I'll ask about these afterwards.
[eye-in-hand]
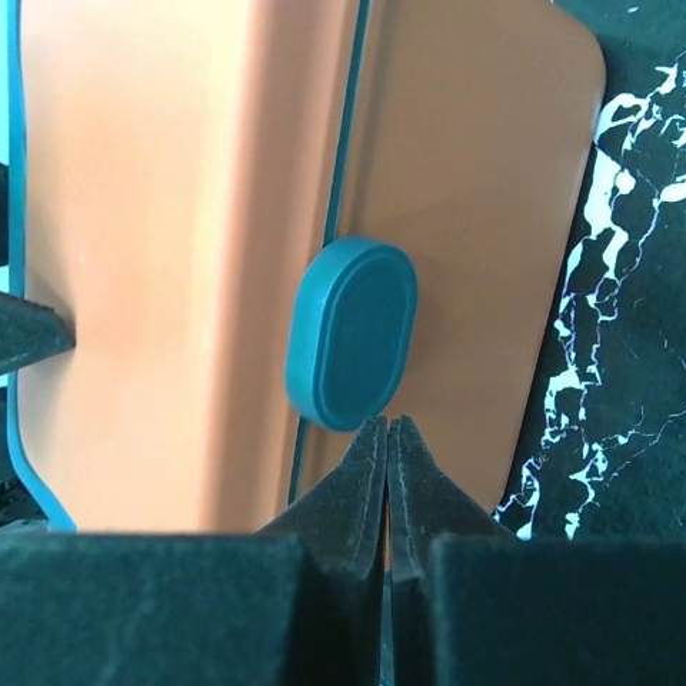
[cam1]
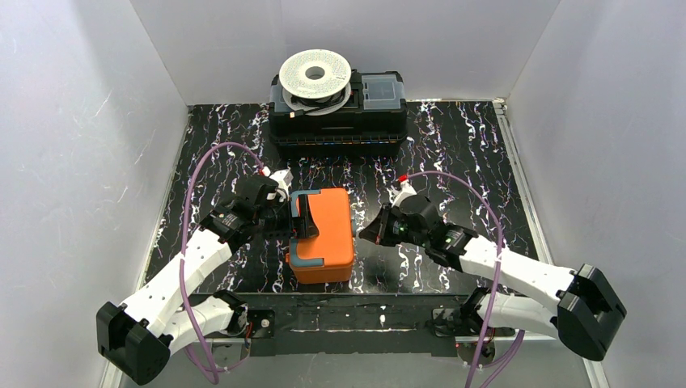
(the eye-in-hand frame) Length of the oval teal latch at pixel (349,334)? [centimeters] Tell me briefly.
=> It measures roughly 4.7 centimetres.
